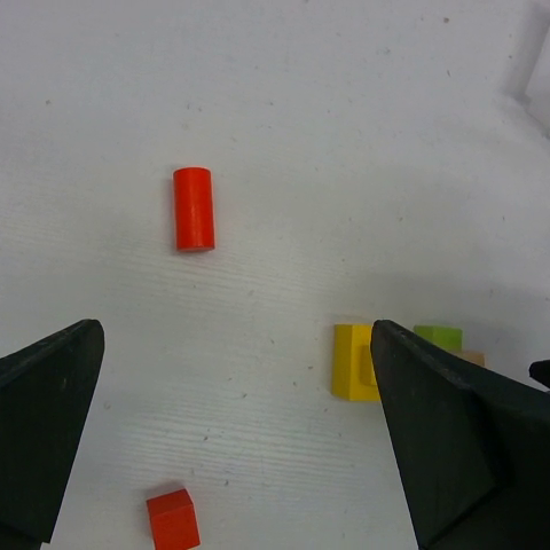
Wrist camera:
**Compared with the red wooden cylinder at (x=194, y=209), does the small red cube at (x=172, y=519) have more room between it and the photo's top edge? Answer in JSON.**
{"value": "yes"}

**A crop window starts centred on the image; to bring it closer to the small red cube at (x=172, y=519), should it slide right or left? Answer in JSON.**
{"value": "left"}

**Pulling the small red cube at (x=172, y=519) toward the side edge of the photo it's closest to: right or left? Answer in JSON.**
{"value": "left"}

